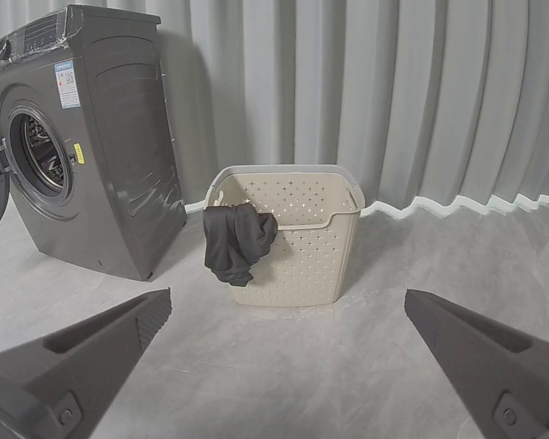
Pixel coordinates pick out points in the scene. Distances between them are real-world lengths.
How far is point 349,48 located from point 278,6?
31.9 centimetres

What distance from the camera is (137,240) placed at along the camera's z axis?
781 millimetres

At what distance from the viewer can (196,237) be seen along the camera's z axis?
1.062 metres

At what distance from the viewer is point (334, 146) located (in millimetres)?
1029

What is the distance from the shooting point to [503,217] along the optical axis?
3.389 ft

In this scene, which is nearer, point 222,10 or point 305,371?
point 305,371

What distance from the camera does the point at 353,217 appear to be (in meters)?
0.568

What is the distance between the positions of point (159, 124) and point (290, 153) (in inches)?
21.83

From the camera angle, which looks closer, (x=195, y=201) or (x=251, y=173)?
(x=251, y=173)

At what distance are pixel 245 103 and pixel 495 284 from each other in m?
1.212

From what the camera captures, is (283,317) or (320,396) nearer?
(320,396)

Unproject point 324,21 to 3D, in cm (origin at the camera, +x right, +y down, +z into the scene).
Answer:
(17.7, -68.2, 69.9)

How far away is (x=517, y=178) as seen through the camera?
981 mm

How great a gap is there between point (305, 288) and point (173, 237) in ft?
1.978

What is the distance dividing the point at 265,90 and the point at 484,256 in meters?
1.120

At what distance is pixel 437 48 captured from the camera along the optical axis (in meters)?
0.716

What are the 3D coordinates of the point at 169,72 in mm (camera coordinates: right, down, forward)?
(-429, -567, 851)

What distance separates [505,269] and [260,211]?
38.55 inches

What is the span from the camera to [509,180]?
100.6 cm

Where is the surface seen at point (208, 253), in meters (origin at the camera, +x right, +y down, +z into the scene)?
(-0.152, 0.082, 0.590)

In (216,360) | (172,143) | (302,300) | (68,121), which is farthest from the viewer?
(172,143)

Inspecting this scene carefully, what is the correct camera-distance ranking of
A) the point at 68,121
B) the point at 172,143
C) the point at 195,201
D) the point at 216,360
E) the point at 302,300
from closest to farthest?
the point at 68,121, the point at 216,360, the point at 302,300, the point at 172,143, the point at 195,201

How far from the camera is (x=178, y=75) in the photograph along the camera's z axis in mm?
882
